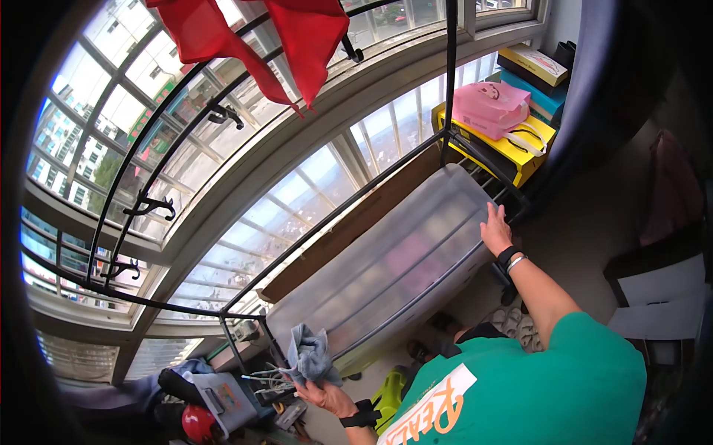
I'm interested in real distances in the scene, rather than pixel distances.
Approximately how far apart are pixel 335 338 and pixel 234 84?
0.66 metres

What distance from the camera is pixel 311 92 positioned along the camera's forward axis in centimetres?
21.3

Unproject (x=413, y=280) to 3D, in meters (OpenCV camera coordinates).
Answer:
(0.123, 0.141, 0.649)

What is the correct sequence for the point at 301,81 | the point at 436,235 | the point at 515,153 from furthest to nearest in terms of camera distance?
the point at 436,235, the point at 515,153, the point at 301,81

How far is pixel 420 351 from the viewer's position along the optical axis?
108.4 centimetres

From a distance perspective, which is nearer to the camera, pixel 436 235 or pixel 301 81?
pixel 301 81

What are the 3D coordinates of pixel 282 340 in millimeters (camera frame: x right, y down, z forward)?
(-265, 324, 587)

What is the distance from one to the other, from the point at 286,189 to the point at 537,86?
1.65 m

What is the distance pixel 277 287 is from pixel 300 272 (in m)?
0.10

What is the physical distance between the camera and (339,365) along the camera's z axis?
0.59m

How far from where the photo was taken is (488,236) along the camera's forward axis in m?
0.48

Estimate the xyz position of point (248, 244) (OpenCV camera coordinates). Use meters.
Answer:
(-0.919, 0.094, 1.537)

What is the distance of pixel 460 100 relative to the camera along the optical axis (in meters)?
0.57

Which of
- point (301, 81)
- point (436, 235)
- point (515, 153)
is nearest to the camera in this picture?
point (301, 81)

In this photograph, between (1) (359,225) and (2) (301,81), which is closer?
(2) (301,81)

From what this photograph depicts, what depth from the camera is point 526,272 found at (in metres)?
0.36

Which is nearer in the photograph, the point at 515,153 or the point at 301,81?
the point at 301,81

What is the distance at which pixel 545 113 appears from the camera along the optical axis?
0.53m

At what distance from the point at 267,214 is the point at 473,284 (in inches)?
63.78

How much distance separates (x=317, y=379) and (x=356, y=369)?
1.449 feet

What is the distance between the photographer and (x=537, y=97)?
0.50 metres

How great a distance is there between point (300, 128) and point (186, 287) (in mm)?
660

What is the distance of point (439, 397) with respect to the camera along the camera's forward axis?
0.701 ft
